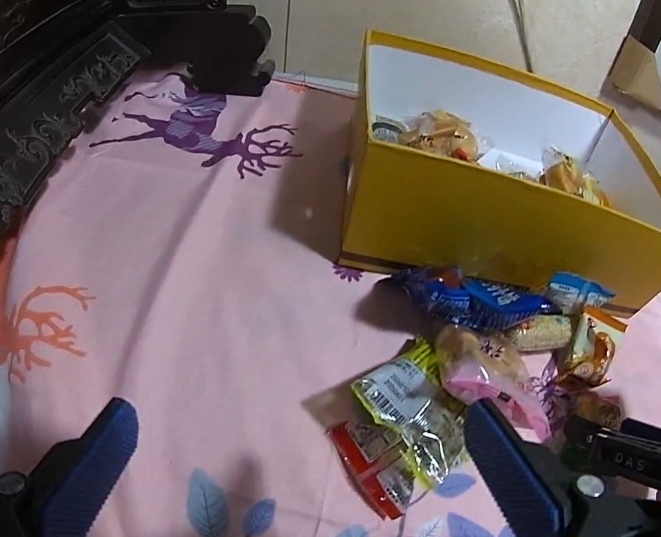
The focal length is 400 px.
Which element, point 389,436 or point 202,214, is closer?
point 389,436

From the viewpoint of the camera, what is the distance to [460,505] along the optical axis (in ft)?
0.730

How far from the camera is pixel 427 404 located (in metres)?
0.222

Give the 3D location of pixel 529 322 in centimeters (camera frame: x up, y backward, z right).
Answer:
(-3.9, -28.2, 15.5)

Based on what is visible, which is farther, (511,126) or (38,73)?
(511,126)

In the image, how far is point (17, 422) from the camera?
0.640ft

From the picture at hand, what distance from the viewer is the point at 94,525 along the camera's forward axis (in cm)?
17.5

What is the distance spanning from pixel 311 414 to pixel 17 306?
234mm

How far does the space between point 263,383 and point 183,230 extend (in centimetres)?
15.2

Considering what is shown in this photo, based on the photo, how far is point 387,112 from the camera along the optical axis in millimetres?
446

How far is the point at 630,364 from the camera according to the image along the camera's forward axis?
308 mm

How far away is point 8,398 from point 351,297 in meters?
0.273

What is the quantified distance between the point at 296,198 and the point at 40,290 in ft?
0.782

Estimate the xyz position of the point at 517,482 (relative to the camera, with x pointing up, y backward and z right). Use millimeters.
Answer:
(-51, -81, 47)

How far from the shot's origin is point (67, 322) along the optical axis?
249 mm

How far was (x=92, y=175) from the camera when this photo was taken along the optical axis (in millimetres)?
351

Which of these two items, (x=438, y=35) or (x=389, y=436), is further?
(x=438, y=35)
